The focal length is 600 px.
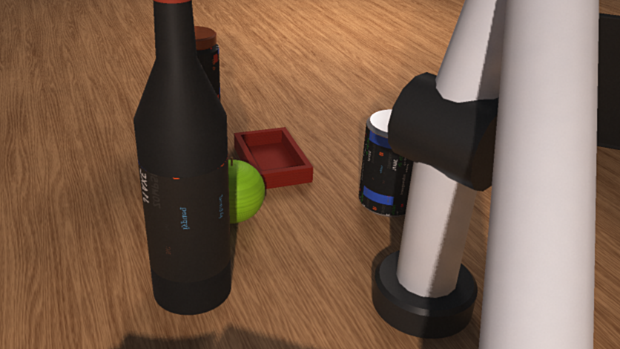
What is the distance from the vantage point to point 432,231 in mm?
508

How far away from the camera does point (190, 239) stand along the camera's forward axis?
515 millimetres

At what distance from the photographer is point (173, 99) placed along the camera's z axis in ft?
1.507

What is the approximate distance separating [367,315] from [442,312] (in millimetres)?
75

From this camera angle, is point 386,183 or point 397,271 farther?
point 386,183

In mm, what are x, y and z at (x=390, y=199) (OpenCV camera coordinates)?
(93, 29, 695)

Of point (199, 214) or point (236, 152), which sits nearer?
point (199, 214)

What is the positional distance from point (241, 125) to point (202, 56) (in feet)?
0.494

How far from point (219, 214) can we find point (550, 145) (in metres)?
0.290

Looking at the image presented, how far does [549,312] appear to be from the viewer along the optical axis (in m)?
0.299

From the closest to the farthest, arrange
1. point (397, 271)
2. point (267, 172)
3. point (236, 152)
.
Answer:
point (397, 271)
point (267, 172)
point (236, 152)

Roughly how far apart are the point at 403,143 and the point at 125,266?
12.51 inches

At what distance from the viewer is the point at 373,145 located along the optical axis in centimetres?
67.4

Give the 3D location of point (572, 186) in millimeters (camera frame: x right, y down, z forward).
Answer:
(141, 7, 322)

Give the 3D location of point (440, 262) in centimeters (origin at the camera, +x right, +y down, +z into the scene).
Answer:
(11.4, 7.7, 52.3)

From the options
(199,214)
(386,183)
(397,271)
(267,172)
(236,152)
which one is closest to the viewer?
(199,214)

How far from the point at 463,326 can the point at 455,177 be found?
0.165m

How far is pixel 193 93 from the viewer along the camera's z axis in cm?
46.4

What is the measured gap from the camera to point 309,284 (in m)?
0.604

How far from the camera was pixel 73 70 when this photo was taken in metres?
1.057

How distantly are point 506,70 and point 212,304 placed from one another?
342mm

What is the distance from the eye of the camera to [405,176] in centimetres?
67.9
